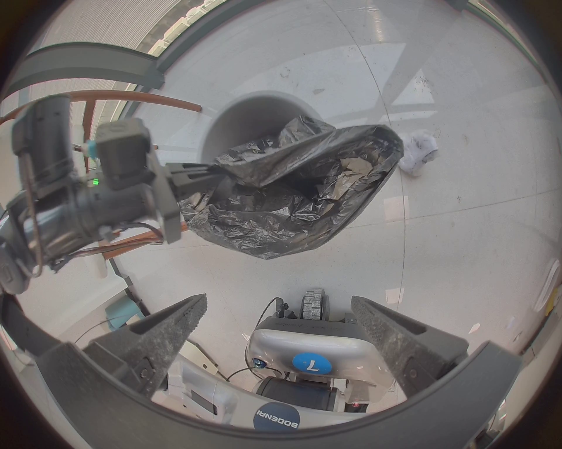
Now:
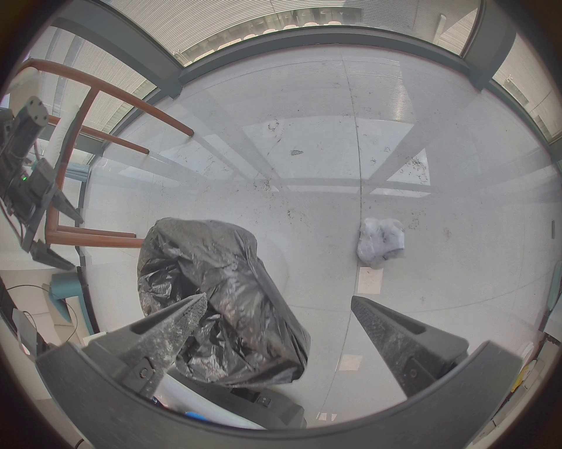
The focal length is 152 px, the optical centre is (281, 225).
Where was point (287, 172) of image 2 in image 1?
[316, 111]
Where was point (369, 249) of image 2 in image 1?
[409, 158]
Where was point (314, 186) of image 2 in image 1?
[346, 117]
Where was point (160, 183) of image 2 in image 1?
hidden
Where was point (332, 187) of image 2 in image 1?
[362, 114]
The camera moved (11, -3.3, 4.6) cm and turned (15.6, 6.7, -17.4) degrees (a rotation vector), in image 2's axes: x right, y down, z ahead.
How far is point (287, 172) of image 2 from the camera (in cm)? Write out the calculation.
In image 1: (316, 111)
Lens distortion: too large to triangulate
Depth by eye: about 37.9 cm
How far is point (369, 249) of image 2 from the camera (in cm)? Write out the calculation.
In image 1: (409, 158)
Lens distortion: too large to triangulate
Depth by eye: about 28.3 cm
